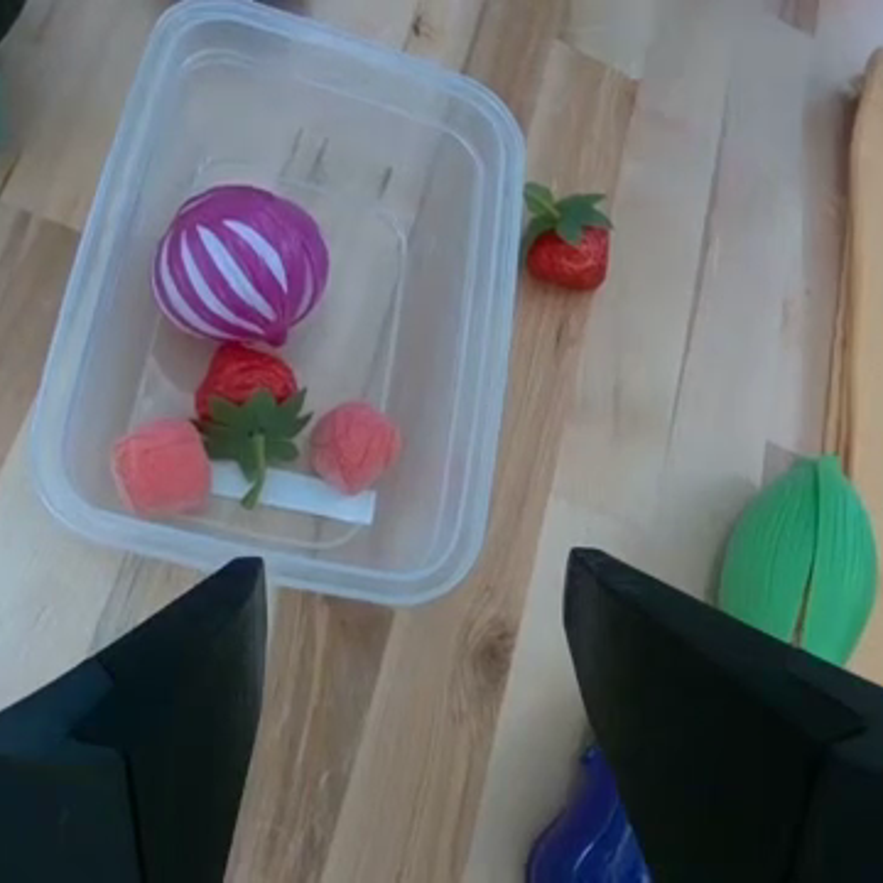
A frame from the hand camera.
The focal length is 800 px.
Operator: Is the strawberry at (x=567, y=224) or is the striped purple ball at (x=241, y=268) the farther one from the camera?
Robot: The strawberry is farther.
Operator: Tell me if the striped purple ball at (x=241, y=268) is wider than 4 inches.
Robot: No
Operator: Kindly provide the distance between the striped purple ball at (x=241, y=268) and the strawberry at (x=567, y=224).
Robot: I'd say 0.132 meters.
